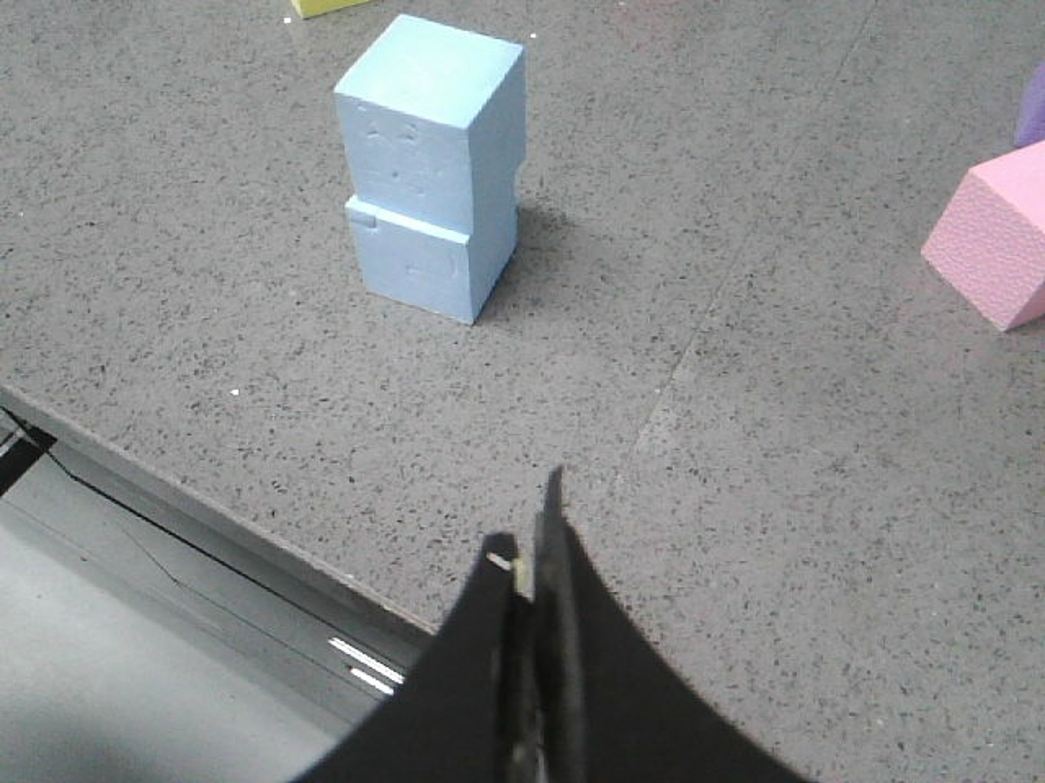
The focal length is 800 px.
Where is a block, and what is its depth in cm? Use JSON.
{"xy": [985, 245], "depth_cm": 39.2}
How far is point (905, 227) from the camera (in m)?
0.444
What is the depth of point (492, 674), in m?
0.077
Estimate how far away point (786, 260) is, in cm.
43.0
